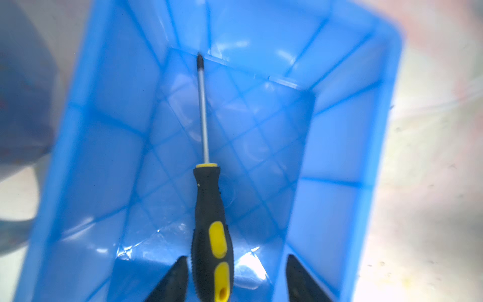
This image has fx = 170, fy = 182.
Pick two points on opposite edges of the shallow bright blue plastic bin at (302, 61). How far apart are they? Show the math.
Actual size ≈ 13.6 cm
Edges: (54, 151), (380, 151)
Apparent size = 380 - 54 = 326 px
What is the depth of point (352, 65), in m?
0.10
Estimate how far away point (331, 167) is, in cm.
10.0
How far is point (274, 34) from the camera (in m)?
0.09
